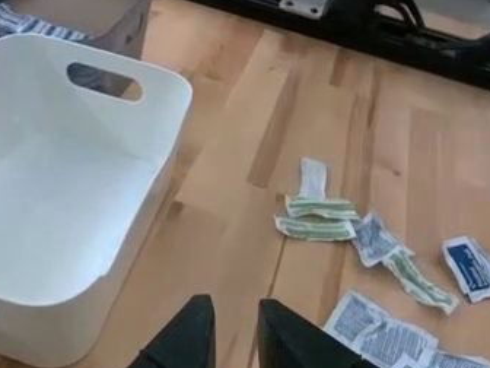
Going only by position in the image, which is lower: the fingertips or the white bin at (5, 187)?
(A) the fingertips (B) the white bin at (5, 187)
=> (A)
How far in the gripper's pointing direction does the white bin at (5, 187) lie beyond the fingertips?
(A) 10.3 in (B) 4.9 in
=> (A)
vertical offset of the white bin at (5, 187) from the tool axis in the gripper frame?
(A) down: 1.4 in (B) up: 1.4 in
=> (A)
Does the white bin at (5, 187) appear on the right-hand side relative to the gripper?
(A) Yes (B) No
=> (B)
